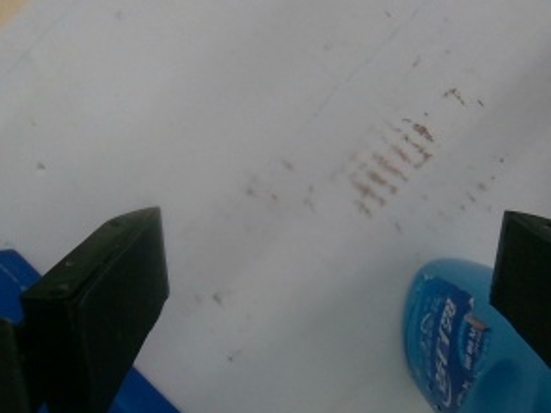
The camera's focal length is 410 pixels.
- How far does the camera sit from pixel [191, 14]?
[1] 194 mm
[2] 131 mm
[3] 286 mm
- [3] 286 mm
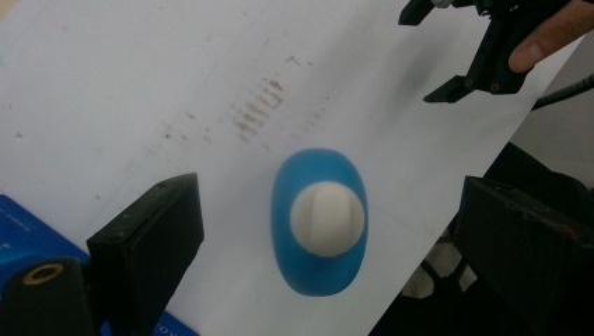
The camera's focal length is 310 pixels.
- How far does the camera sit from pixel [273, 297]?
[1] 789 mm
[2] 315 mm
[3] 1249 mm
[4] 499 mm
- [2] 315 mm
